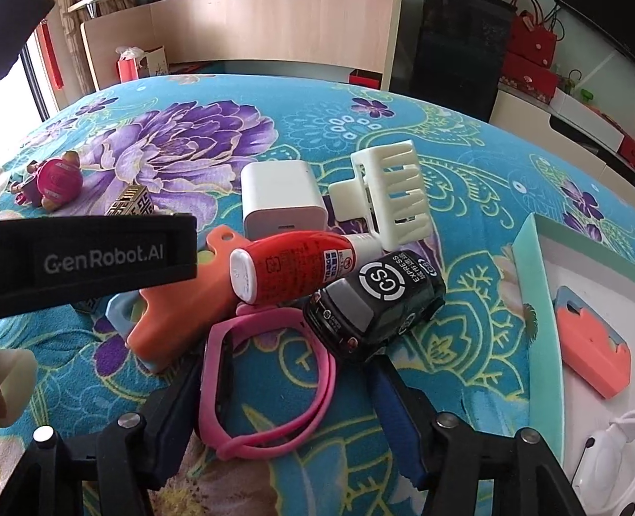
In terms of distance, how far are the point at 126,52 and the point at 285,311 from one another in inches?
57.53

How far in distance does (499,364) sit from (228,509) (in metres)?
0.132

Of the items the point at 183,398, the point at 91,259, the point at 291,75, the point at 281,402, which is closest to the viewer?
the point at 91,259

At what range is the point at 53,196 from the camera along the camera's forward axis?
0.162 meters

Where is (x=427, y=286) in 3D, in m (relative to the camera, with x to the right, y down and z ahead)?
(0.044, 0.011, 0.115)

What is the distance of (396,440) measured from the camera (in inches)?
3.09

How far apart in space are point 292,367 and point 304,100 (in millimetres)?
266

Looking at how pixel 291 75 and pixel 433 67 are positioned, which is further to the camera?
pixel 291 75

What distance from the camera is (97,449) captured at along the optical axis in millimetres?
48

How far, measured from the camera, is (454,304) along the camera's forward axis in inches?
5.73

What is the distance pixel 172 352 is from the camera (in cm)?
10.3

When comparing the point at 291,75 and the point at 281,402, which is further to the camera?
the point at 291,75

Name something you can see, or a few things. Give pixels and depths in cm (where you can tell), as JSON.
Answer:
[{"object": "orange case", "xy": [591, 343]}, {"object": "red glue bottle", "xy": [291, 268], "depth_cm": 11.7}, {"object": "white charger", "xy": [281, 198], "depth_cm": 15.0}, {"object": "pink wristband", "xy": [266, 383], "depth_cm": 11.1}, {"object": "black toy car", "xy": [376, 308], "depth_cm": 10.0}]

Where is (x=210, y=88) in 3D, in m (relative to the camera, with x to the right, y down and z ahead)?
(-0.124, -0.211, 0.320)

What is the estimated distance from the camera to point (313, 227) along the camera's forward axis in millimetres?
157

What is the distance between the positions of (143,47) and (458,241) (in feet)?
5.554

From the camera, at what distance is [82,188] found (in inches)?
7.37

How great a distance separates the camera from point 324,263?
0.127 meters
